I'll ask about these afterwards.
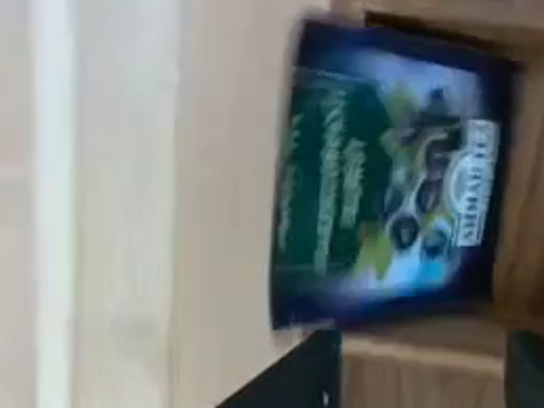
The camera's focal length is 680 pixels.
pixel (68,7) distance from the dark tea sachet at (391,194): 0.123 m
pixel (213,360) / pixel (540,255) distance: 0.107 m
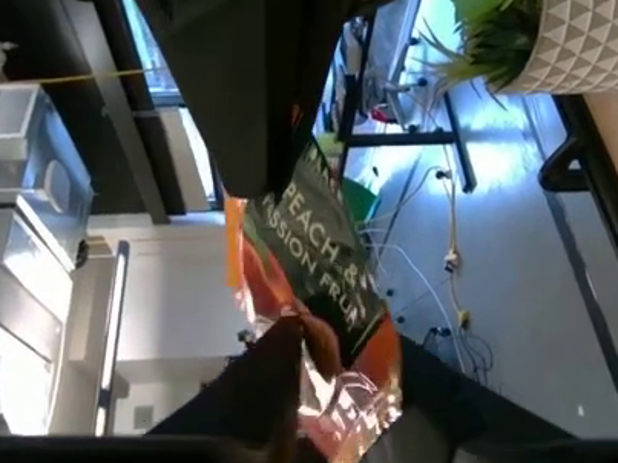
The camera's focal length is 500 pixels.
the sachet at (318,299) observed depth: 0.101 m
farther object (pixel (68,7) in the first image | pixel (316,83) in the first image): pixel (68,7) in the first image
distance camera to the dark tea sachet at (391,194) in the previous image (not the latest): 0.156 m
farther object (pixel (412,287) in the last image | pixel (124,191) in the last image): pixel (124,191) in the last image
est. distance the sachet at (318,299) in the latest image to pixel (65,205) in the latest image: 4.925 m
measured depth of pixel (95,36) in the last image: 3.897 m
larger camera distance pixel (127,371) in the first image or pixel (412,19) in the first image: pixel (127,371) in the first image
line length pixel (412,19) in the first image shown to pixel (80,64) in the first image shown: 0.113 m
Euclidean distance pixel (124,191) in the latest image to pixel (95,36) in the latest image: 1.720 m
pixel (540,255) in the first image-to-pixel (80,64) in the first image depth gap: 0.036 m
